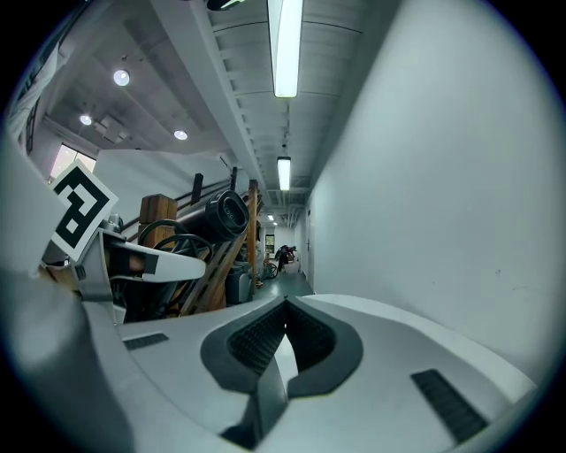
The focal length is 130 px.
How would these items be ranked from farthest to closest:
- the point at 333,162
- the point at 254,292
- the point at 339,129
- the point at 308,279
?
the point at 308,279, the point at 254,292, the point at 333,162, the point at 339,129

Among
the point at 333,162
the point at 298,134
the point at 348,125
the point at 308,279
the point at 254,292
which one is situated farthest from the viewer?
the point at 308,279

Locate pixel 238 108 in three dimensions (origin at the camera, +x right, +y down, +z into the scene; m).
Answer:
(-0.581, -1.483, 1.270)

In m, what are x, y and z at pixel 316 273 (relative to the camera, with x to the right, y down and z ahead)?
(0.620, 0.916, 2.590)

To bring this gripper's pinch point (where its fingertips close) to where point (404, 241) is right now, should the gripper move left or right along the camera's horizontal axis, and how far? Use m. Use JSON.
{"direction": "right", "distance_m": 0.595}

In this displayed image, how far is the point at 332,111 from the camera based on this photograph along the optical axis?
1.327 metres

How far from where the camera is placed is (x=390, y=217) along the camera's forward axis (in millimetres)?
644

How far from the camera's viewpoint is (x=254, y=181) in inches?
114.06

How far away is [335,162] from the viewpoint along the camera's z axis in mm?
1518

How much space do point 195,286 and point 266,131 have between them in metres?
2.186

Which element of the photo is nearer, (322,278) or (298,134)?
(298,134)

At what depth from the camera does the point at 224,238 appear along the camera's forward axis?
0.175 m

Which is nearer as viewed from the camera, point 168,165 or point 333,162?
point 333,162

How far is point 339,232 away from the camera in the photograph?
1467 mm

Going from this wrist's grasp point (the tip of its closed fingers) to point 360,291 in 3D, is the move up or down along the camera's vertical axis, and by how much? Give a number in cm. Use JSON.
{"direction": "down", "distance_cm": 44.8}

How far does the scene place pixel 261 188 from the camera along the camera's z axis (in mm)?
3494

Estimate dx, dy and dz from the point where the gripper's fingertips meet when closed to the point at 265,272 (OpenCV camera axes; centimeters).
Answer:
(-59.8, 128.6, 386.6)

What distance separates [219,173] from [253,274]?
378.5cm

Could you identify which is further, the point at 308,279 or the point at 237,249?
the point at 308,279

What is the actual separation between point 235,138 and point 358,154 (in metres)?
1.568

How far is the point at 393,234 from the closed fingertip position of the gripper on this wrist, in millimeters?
790

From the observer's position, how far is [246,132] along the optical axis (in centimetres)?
168.9

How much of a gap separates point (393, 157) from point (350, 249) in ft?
2.719

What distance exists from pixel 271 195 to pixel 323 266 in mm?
2790

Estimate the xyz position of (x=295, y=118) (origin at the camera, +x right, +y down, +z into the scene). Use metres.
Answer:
(0.139, -1.480, 1.492)

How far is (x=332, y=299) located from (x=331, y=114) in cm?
205.1

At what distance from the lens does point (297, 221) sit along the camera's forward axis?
4759mm
